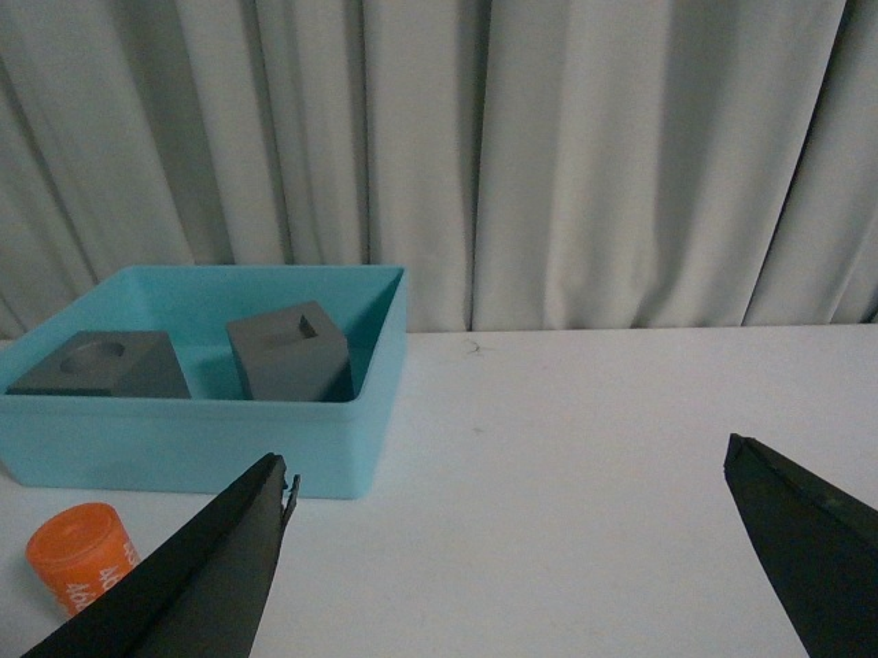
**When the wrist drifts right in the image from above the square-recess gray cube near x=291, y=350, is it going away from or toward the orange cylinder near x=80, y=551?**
away from

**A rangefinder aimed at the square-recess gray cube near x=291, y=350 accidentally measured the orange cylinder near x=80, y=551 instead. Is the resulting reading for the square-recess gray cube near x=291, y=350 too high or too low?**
too low

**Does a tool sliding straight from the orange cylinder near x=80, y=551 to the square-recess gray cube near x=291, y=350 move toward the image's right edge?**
yes

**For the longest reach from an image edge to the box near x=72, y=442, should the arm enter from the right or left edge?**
right

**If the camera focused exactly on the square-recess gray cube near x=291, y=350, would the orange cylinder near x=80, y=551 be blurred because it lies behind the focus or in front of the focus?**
in front of the focus

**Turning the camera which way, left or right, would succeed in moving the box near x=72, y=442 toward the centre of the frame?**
left

